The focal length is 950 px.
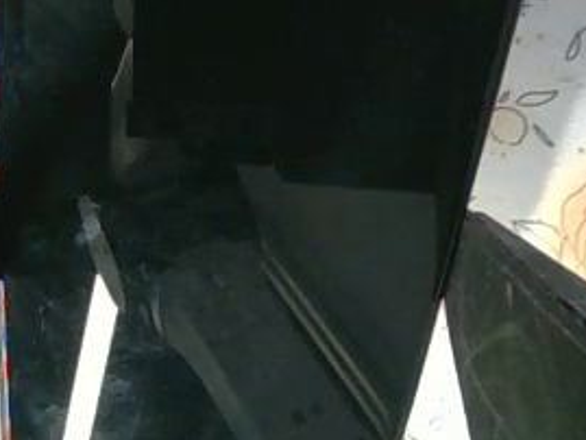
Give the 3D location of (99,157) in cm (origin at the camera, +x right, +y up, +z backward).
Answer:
(-2.8, 0.9, -13.5)

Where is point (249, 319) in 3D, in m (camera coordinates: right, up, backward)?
(-0.007, -0.015, -0.151)

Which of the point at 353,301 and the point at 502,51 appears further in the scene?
the point at 353,301

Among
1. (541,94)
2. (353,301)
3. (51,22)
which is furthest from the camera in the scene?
(541,94)

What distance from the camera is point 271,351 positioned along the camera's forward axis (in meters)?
0.15

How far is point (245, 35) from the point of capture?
0.408 feet

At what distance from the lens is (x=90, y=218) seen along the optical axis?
142 millimetres

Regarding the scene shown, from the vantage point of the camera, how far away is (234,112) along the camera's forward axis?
0.430 feet

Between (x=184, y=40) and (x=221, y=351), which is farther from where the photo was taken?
(x=221, y=351)

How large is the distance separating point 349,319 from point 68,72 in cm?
5.8

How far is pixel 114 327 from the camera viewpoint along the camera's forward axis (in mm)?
154

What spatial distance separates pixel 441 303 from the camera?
0.15 m

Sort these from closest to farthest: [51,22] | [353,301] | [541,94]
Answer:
[51,22], [353,301], [541,94]

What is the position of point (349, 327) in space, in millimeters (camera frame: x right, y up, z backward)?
(9, -16, -151)

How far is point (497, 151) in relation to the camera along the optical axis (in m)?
0.20

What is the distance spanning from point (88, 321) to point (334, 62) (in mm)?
60

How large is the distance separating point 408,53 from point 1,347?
8.6cm

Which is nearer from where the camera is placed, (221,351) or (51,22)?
(51,22)

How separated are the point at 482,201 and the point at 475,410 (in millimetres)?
72

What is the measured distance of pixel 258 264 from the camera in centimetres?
14.5

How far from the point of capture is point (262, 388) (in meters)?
0.16

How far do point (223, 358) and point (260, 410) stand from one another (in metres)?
0.01
